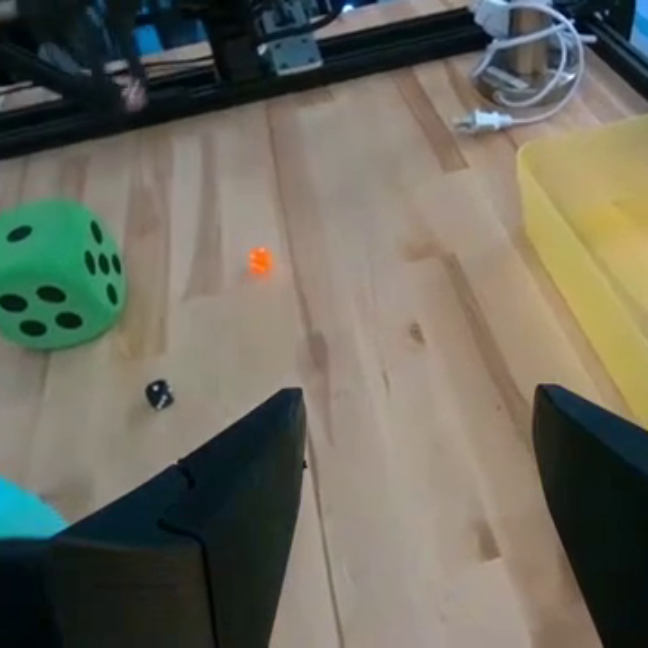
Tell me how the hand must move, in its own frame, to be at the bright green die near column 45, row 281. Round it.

Left 23 centimetres; down 5 centimetres; forward 27 centimetres.

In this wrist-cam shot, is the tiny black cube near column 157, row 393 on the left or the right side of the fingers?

Left.

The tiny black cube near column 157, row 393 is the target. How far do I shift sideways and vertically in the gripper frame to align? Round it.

Left 15 centimetres; down 12 centimetres.

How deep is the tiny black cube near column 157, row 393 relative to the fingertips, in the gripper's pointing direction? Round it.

24 centimetres.

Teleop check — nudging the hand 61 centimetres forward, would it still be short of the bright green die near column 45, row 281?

No.

